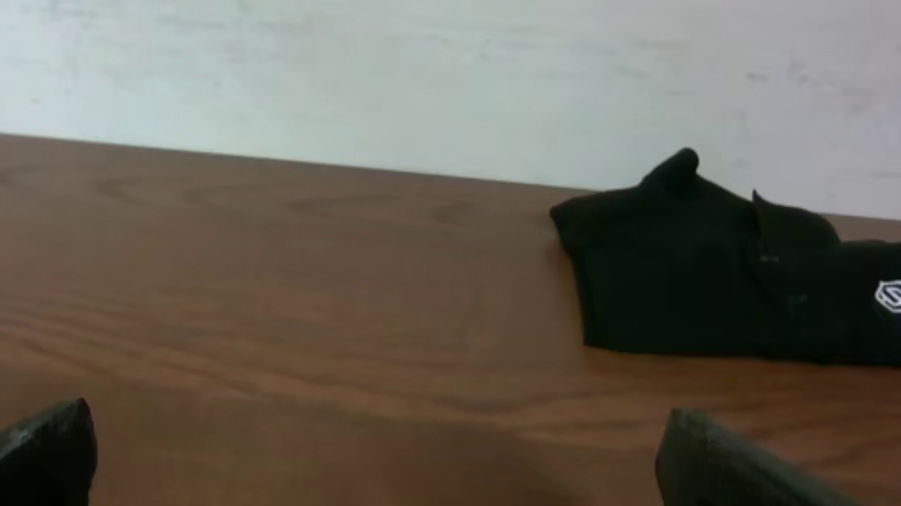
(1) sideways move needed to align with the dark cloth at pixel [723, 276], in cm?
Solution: right 24.2
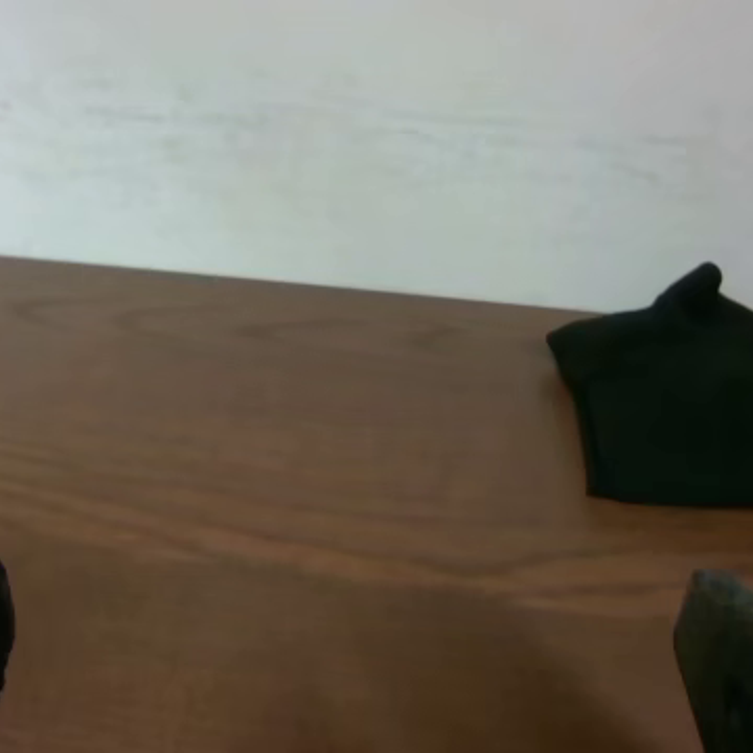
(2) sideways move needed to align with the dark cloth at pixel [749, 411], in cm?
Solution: right 24.1
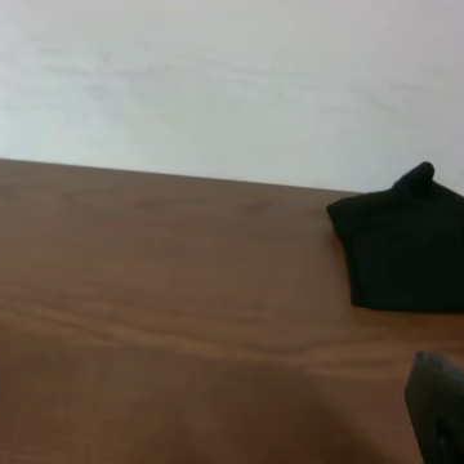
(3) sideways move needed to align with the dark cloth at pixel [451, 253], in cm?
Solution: right 24.1
